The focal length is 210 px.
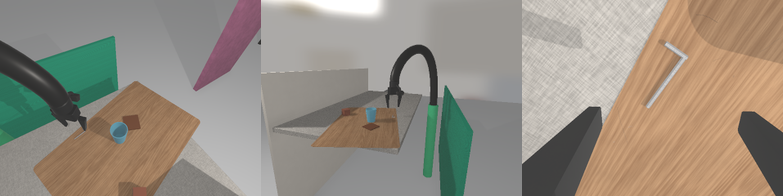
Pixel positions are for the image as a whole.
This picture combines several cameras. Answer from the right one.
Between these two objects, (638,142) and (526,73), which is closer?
(526,73)

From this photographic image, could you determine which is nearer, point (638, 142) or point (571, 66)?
point (571, 66)

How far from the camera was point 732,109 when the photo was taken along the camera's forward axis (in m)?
0.19

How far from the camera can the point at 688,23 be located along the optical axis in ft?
0.53

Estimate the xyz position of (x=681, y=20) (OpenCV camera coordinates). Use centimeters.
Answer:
(2.2, -5.9, 16.0)

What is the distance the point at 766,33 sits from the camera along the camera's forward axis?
165 mm

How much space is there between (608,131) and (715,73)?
11.2 cm

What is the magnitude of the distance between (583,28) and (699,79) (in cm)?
10.2

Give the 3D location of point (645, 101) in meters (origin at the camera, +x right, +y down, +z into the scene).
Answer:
(-0.007, 0.003, 0.189)

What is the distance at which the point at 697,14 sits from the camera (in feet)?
0.52

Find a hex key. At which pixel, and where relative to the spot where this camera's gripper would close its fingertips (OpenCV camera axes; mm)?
(671,73), offset (6, -32, 56)

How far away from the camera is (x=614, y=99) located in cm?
18.9

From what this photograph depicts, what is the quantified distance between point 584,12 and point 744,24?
123mm

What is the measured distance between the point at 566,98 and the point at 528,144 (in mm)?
68

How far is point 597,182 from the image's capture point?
230 mm

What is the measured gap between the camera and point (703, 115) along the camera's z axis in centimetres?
19.5

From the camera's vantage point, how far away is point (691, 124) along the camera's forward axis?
199mm

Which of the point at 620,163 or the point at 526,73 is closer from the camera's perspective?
the point at 526,73
